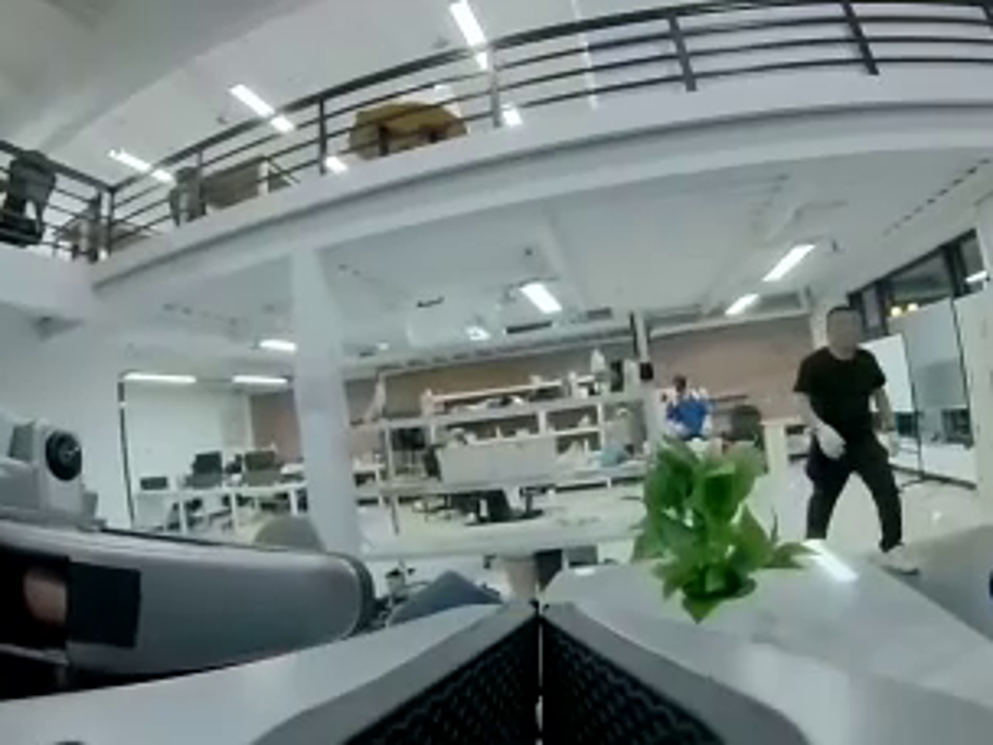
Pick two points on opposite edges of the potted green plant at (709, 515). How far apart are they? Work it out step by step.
True size ~ 15.7 cm
Edge pixels: (635, 553), (752, 494)
Size in pixels = sqrt((752 - 635)**2 + (553 - 494)**2) = 131 px
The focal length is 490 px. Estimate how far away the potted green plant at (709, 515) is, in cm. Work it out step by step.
Distance = focal length * true size / size in pixels = 490 * 15.7 / 131 = 58.7 cm
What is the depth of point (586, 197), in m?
2.95
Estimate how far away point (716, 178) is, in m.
2.81
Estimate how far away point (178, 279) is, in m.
3.24
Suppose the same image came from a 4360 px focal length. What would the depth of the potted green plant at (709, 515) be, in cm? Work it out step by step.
Distance = focal length * true size / size in pixels = 4360 * 15.7 / 131 = 522.5 cm
